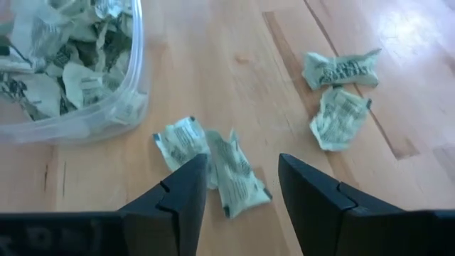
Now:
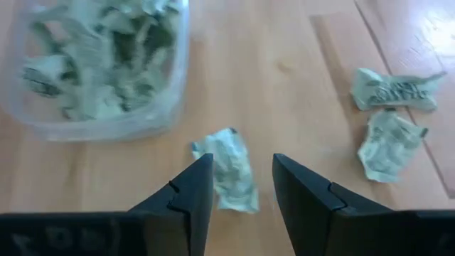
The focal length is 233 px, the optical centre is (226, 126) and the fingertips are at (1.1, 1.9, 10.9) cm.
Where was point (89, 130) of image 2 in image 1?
[53, 128]
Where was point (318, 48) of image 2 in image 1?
[271, 40]
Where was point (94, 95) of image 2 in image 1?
[56, 94]
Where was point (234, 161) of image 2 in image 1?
[193, 144]
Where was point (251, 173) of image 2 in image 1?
[209, 153]
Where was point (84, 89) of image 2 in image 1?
[46, 89]
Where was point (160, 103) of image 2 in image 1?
[117, 94]
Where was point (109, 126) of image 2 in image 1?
[72, 123]
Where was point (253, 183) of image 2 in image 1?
[212, 162]
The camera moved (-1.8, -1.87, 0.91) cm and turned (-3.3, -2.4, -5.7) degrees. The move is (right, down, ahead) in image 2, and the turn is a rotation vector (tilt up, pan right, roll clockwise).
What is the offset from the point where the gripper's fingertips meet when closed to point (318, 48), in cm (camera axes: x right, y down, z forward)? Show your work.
Same point in image 1: (271, 40)
Lens distortion: small
With the camera's turn undone = (271, 40) rotated by (3.3, 2.4, 5.7) degrees = (292, 29)
Parallax in x = 292 - 318 = -26 px
Pixels from centre = 292 - 226 = 66 px
Depth = (focal length * move right - pixels from centre * move ahead) / parallax = (233 * (-1.8) - 66 * 0.91) / (-26) = (-419.4 - 60.06) / (-26) = -479.46 / (-26) = 18.4 cm
Right of the camera = (x - centre x) * depth / focal length = (318 - 226) * 18.4 / 233 = 7.3 cm
Down from the camera = (y - centre y) * depth / focal length = (48 - 126) * 18.4 / 233 = -6.2 cm
From the fingertips = (right, down, depth) - fingertips = (7.3, -6.2, 18.4) - (1.1, 1.9, 10.9) = (6.2, -8.1, 7.5) cm
Between the fingers? no
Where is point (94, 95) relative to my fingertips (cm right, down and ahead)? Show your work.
Same point in image 1: (56, 94)
Lens distortion: small
With the camera's turn undone = (56, 94) rotated by (3.3, 2.4, 5.7) degrees = (73, 65)
Parallax in y = 65 - 95 = -30 px
Pixels from centre = 65 - 126 = -61 px
Depth = (focal length * move down - pixels from centre * move ahead) / parallax = (233 * (-1.87) - (-61) * 0.91) / (-30) = (-435.71 - (-55.51)) / (-30) = -380.2 / (-30) = 12.7 cm
Right of the camera = (x - centre x) * depth / focal length = (94 - 226) * 12.7 / 233 = -7.2 cm
Down from the camera = (y - centre y) * depth / focal length = (95 - 126) * 12.7 / 233 = -1.7 cm
From the fingertips = (right, down, depth) - fingertips = (-7.2, -1.7, 12.7) - (1.1, 1.9, 10.9) = (-8.3, -3.6, 1.8) cm
Between the fingers? no
